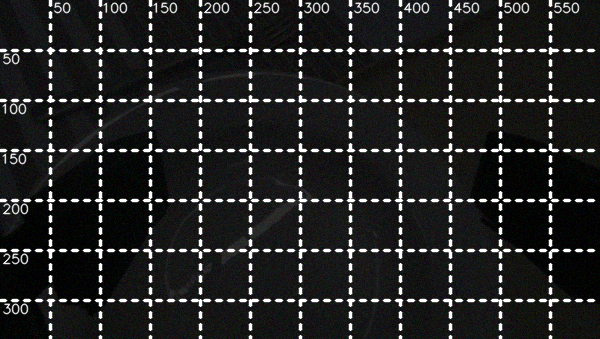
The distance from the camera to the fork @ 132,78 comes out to 19.6 centimetres.
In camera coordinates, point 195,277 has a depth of 14.9 centimetres.
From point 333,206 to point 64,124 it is 16.4 centimetres.
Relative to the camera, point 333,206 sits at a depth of 17.3 centimetres.
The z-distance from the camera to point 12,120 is 17.4 centimetres.
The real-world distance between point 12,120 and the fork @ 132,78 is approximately 6.8 centimetres.
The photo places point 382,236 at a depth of 16.6 centimetres.
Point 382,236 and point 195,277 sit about 9.8 centimetres from each other.
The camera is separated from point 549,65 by 26.3 centimetres.
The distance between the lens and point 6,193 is 15.8 centimetres.
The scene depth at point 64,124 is 17.9 centimetres.
